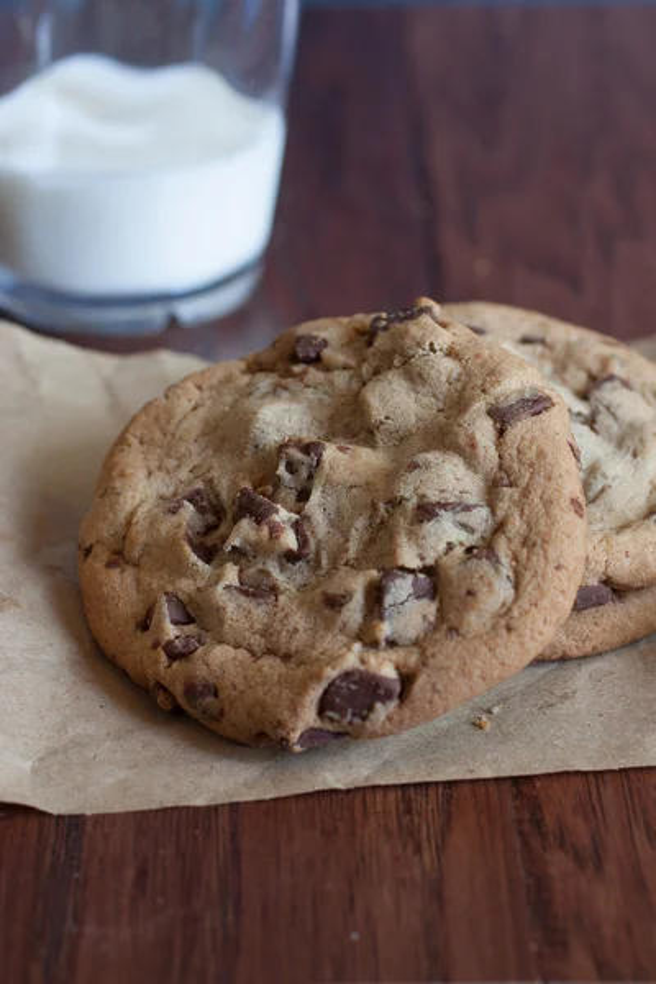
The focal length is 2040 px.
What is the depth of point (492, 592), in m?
0.363
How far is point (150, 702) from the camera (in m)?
0.382
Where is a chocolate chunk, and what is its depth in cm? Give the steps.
Position in the image: (356, 696)
Endpoints: (318, 709), (399, 681)
Size in the image = √((399 - 318)² + (709 - 681)²) = 86 px
True size ≈ 1.5 cm
Depth = focal length × true size / size in the image = 2040 × 1.5 / 86 = 35.6 cm
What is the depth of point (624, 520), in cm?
39.4
